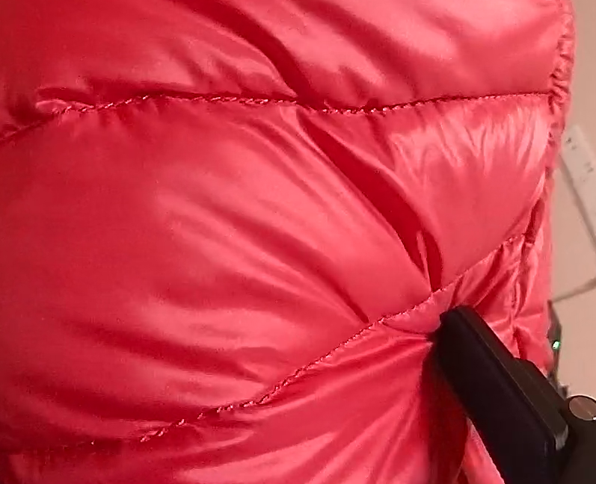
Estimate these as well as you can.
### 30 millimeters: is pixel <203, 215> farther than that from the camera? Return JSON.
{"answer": true}

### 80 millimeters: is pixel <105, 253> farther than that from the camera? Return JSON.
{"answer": false}

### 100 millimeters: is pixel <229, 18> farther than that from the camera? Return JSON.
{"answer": false}

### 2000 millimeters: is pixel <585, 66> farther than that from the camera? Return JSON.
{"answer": false}

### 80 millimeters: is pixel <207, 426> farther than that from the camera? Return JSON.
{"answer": false}

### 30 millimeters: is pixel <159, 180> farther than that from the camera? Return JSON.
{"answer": true}

